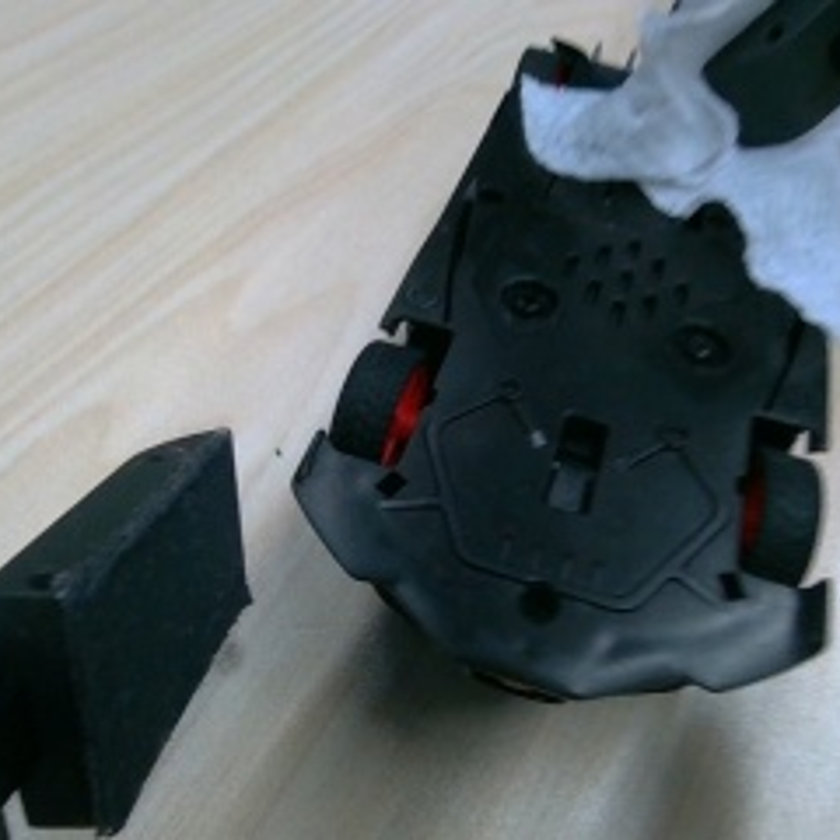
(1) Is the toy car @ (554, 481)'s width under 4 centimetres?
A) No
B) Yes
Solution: A) No
